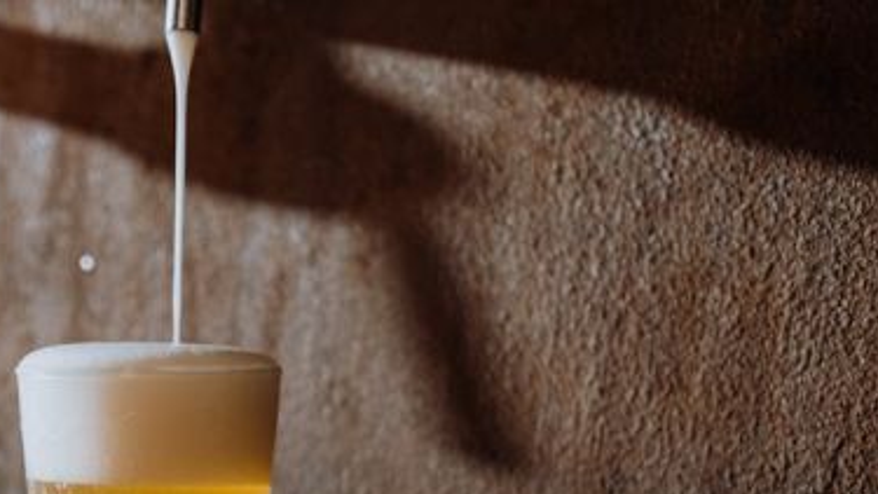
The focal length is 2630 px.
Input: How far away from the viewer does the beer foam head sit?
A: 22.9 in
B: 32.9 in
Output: B: 32.9 in
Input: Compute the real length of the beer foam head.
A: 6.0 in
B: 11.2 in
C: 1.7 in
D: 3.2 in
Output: D: 3.2 in
